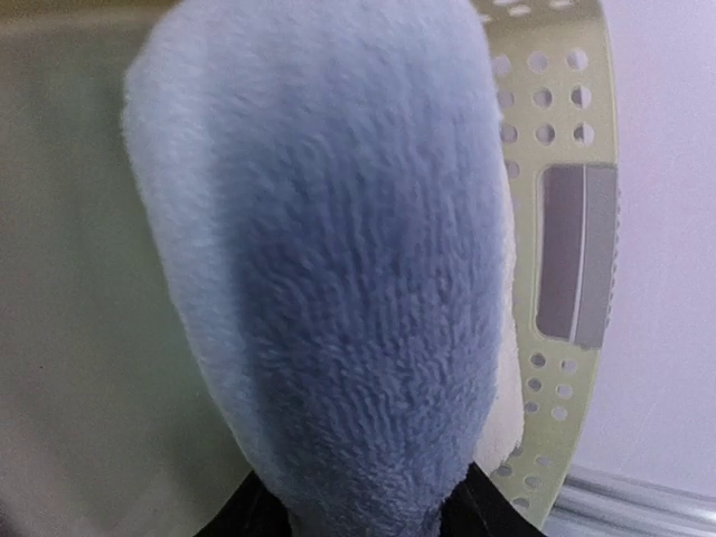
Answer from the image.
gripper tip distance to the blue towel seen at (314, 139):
0.08 meters.
